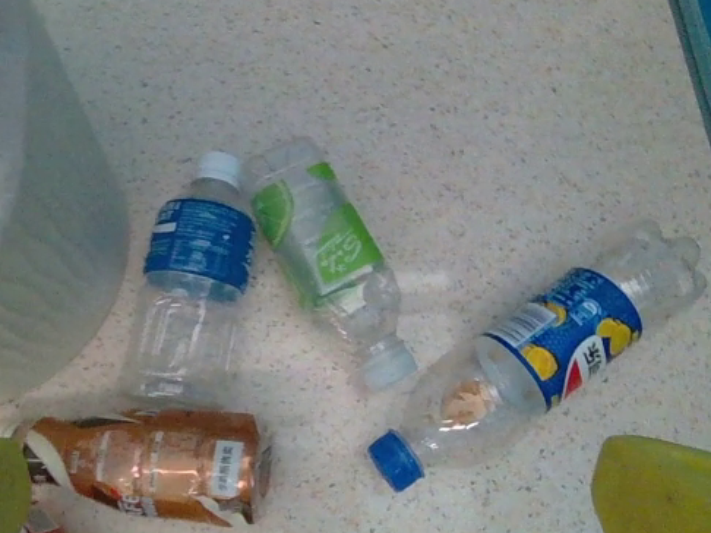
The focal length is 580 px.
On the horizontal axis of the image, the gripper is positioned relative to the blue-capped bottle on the left.
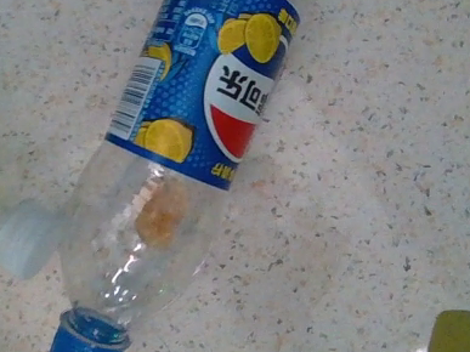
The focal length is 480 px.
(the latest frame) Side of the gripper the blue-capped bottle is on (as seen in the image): left
